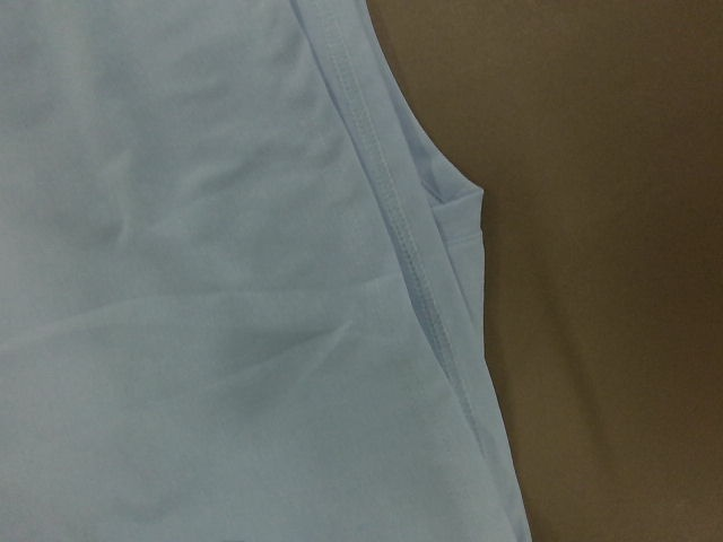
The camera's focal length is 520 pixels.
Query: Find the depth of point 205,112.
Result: Estimated at 250 mm.
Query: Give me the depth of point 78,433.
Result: 257 mm, roughly.
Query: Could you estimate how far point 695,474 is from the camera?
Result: Roughly 220 mm from the viewpoint.
